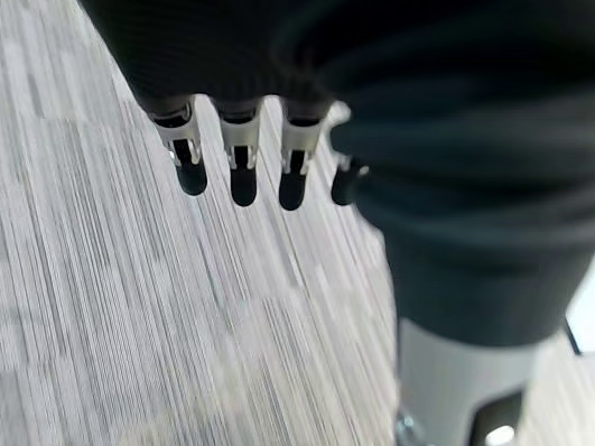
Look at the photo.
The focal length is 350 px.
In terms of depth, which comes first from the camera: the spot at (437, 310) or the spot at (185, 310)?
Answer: The spot at (437, 310)
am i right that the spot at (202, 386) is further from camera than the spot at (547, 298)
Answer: Yes
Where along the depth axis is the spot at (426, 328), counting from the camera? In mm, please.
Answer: ~76 millimeters
